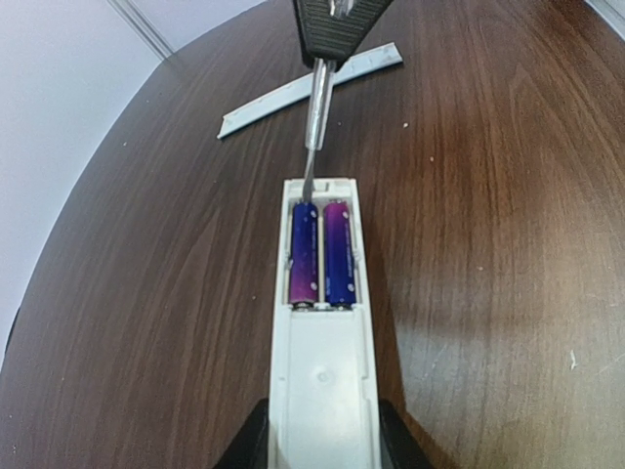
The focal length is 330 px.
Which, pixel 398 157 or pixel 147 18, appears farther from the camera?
pixel 147 18

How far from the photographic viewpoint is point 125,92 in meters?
0.554

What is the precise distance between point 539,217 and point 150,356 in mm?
204

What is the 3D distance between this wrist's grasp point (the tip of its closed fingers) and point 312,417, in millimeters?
19

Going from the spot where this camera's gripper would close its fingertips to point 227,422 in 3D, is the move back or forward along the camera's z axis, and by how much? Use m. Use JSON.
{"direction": "forward", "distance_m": 0.031}

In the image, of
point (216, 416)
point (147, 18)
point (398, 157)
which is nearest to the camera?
point (216, 416)

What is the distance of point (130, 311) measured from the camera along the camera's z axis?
7.64 inches

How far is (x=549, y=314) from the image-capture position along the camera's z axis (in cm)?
9.1

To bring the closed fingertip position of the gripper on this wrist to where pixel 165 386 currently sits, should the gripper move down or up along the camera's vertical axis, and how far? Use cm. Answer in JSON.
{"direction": "down", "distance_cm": 2.2}

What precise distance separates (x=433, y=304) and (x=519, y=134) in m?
0.090

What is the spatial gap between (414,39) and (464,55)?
4.9 centimetres

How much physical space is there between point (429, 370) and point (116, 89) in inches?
28.54

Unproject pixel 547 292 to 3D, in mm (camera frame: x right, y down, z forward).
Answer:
(78, 17, 94)

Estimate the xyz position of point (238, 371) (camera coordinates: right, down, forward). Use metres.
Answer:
(-0.036, 0.056, 0.135)

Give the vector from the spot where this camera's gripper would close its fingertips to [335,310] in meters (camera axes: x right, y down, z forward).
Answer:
(0.003, -0.033, 0.005)

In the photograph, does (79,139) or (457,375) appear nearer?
(457,375)

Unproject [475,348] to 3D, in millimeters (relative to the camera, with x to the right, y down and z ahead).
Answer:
(51, 35, 98)

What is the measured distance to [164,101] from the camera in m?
0.398

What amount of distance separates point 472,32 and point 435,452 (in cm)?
24.2

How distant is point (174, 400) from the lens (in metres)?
0.142

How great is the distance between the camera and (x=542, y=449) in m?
0.071

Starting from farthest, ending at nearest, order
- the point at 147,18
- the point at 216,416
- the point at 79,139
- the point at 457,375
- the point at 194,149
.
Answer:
the point at 147,18, the point at 79,139, the point at 194,149, the point at 216,416, the point at 457,375

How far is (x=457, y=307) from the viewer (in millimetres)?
107

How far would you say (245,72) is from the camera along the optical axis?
0.301 m

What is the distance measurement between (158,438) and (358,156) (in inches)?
7.06

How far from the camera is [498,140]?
0.131 meters
